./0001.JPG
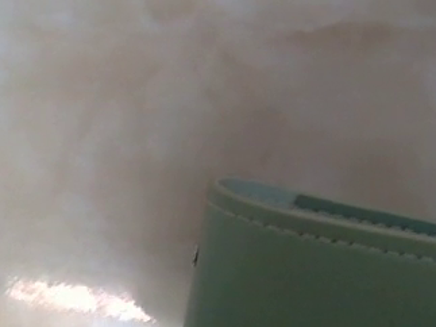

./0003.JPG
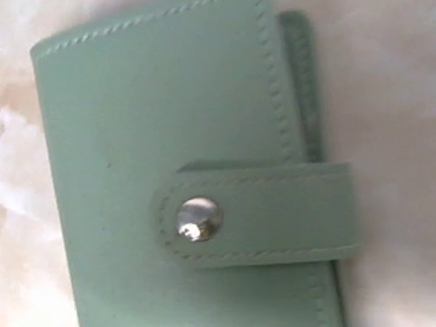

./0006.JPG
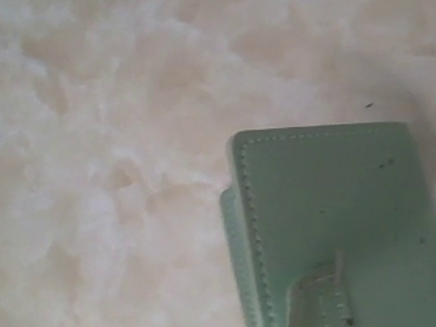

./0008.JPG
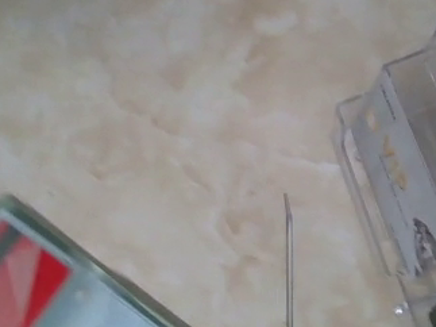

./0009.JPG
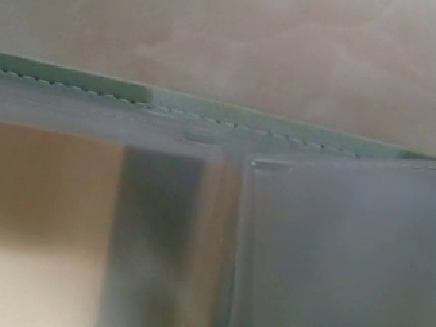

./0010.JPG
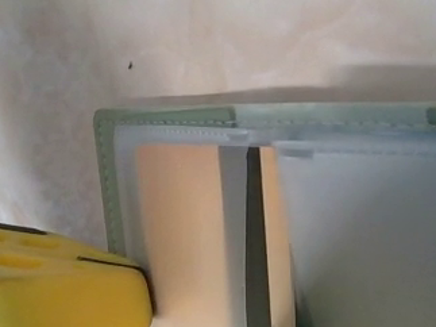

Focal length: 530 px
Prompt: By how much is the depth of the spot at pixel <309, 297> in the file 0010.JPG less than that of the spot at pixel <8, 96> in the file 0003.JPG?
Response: 0.082 m

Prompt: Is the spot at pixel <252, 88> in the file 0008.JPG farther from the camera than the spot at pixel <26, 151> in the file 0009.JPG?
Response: yes

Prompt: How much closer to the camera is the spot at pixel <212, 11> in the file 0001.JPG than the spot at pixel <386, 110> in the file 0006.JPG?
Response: 0.085 m

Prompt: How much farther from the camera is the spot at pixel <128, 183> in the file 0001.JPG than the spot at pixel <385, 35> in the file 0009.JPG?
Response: 0.035 m

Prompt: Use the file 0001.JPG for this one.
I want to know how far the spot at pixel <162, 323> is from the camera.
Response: 0.123 m

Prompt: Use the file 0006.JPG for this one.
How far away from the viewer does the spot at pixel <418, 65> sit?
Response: 0.191 m

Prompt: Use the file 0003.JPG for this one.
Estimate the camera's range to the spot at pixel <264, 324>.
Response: 0.124 m

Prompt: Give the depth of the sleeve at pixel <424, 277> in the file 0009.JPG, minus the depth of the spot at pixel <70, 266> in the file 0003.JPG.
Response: -0.068 m

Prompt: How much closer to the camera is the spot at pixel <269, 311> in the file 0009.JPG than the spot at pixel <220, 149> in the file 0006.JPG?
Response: 0.143 m

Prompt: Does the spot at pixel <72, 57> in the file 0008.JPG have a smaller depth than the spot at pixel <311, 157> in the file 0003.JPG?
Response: no

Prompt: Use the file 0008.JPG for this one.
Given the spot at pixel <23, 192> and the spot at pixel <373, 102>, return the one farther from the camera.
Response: the spot at pixel <23, 192>

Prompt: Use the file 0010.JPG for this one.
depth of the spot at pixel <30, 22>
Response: 0.177 m

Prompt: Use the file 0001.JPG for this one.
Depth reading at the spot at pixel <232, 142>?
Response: 0.113 m

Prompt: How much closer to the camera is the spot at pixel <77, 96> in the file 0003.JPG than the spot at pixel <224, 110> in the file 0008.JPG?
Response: 0.163 m

